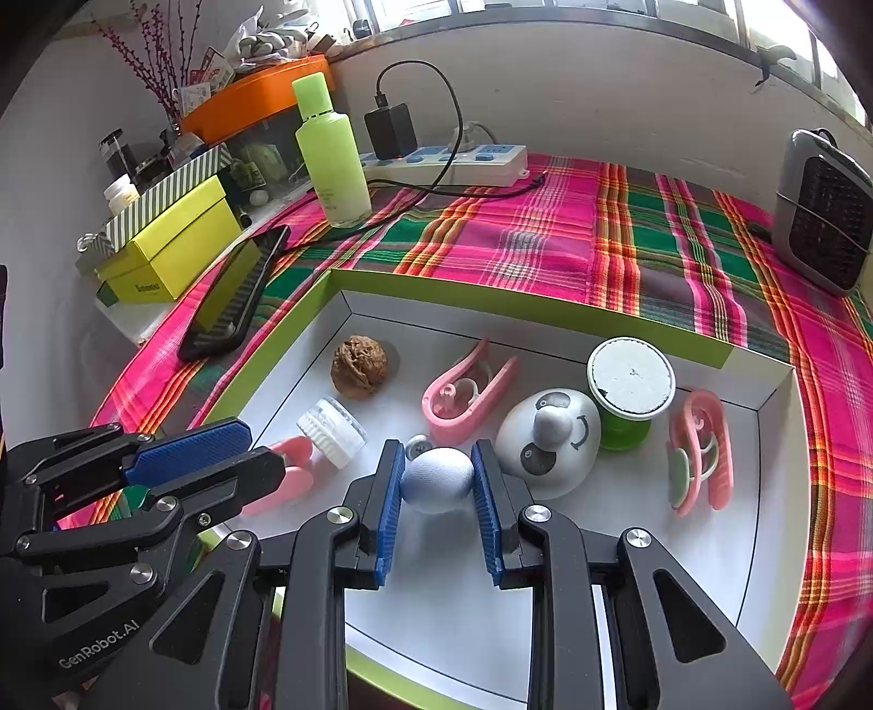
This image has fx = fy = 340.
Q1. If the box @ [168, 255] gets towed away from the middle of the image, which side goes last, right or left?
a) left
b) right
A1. b) right

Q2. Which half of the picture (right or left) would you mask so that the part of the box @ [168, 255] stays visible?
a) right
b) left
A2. a) right

